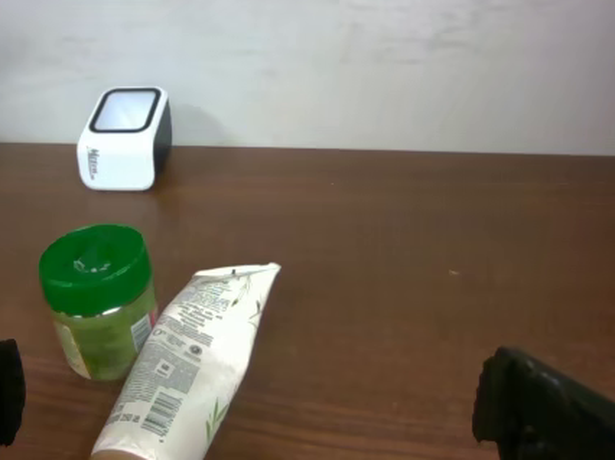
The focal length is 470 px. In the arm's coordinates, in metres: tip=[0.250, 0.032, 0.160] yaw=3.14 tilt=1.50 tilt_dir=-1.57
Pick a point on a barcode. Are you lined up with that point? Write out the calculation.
Barcode: pixel (165, 408)
Spot straight below the gripper: below the picture
Error right in the picture ≈ -0.048 m
Error up in the picture ≈ 0.090 m
Picture right, in the arm's axes = (cos(yaw), sin(yaw)) = (cos(3.14), sin(3.14)) = (-1.000, 0.002)
Picture up, in the arm's axes = (-sin(yaw), cos(yaw)) = (-0.002, -1.000)
Move = error right × picture right + error up × picture up = -0.048 × (-1.000, 0.002) + 0.090 × (-0.002, -1.000) = (0.048, -0.090) m
Goal = tip + move = (0.250, 0.032) + (0.048, -0.090) = (0.298, -0.058) m
Length of the move = √(0.048² + (-0.090)²) = 0.102 m
Lined up (within 0.02 m)? 0.102 ≥ 0.02, so no
